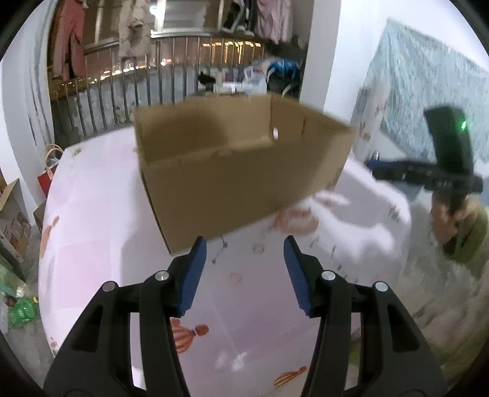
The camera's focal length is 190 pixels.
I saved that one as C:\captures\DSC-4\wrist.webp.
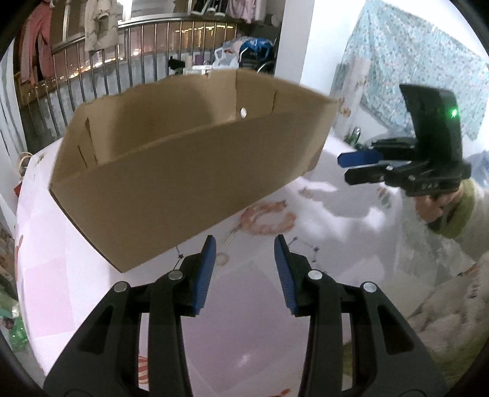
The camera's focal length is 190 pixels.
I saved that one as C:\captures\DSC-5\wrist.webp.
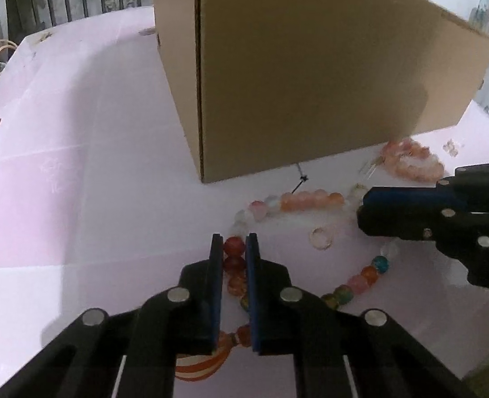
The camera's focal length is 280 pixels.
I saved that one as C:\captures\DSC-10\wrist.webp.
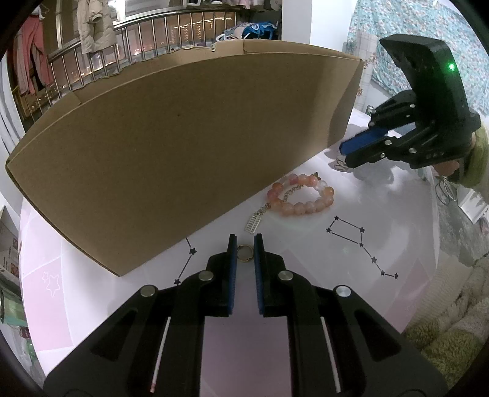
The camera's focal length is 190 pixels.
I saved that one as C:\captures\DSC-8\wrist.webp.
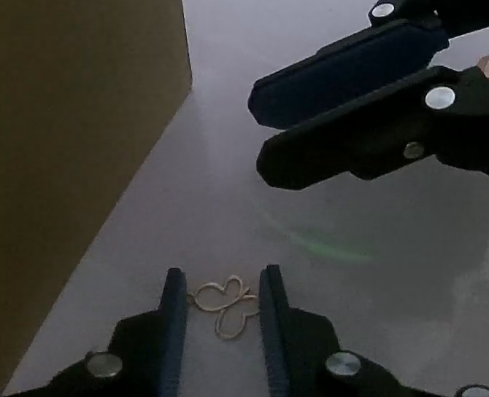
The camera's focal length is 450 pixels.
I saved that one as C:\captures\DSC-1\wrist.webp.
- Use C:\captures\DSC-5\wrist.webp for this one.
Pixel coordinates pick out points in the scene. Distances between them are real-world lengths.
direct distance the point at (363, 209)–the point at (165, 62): 93.5 in
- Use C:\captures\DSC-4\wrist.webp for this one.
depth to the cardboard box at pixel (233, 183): 6.6 in
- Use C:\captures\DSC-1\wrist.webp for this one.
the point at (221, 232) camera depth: 5.5 in
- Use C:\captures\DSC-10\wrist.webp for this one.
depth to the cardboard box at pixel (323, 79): 4.9 in
